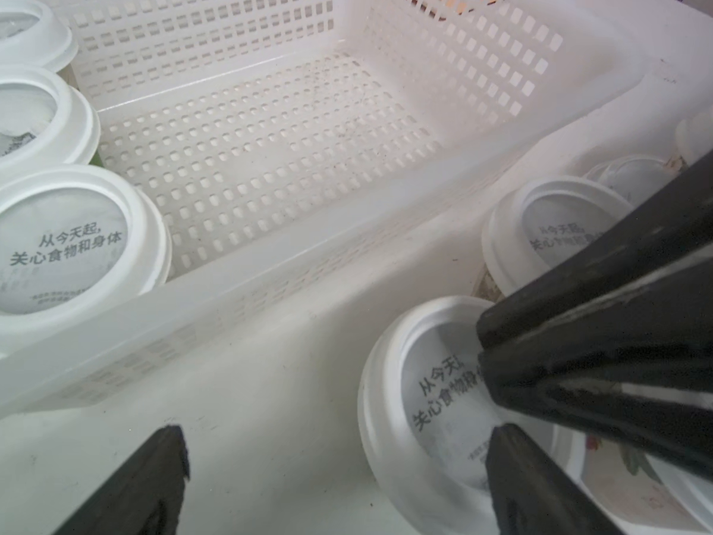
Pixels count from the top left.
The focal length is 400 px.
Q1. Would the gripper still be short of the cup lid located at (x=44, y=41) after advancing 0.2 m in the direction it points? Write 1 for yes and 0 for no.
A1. 0

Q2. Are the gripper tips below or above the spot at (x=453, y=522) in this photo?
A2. above

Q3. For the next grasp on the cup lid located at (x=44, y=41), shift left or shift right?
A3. left

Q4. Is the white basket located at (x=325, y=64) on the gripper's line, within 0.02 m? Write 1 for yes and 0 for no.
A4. 0

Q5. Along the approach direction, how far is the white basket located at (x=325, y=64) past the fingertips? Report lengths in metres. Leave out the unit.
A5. 0.306

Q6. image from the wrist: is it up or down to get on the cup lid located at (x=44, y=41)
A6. up

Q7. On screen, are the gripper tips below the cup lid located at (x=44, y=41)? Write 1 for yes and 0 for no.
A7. 1

